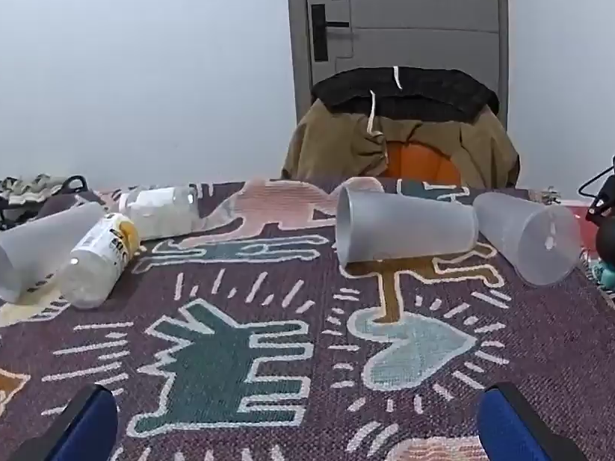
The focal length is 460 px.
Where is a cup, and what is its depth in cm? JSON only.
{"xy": [378, 226], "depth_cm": 46.7}
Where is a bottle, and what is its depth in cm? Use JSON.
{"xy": [96, 262], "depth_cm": 44.7}
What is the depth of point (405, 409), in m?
0.305
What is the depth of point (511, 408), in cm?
9.6
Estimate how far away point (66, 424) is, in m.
0.089
